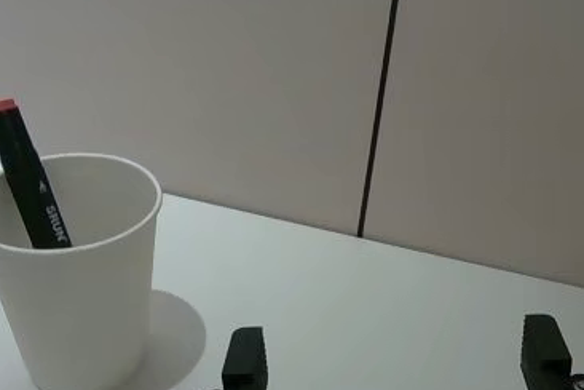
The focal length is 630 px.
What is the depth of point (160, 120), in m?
0.49
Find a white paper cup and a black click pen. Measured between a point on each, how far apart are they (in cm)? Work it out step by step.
White paper cup: pixel (75, 302), depth ≈ 29.5 cm
Black click pen: pixel (19, 159), depth ≈ 31.6 cm
Gap across the image ≈ 7.8 cm
Depth gap = 31.6 − 29.5 = 2.1 cm
Distance = √(gap across the image² + depth gap²) = √(7.8² + 2.1²) = 8.1 cm
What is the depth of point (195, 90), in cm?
47.2
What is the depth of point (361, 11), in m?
0.42
